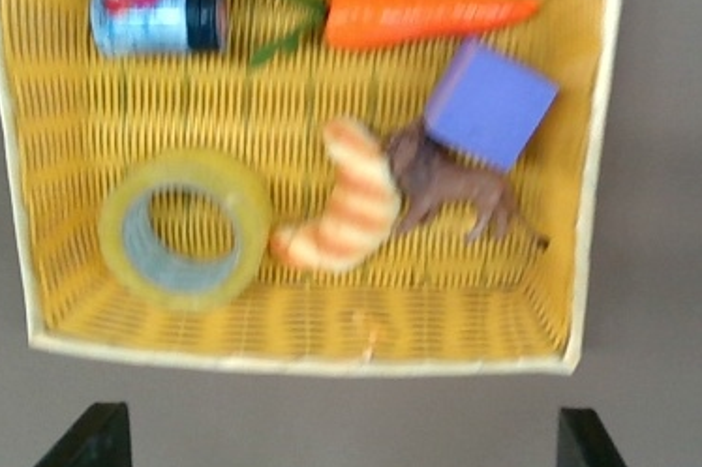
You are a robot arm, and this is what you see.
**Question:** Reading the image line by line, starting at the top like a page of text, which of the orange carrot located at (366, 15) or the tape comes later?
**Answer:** the tape

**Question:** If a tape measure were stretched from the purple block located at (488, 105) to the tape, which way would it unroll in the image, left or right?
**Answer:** left

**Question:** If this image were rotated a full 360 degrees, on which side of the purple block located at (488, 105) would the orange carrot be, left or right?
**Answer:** left

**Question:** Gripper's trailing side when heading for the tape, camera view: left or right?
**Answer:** right

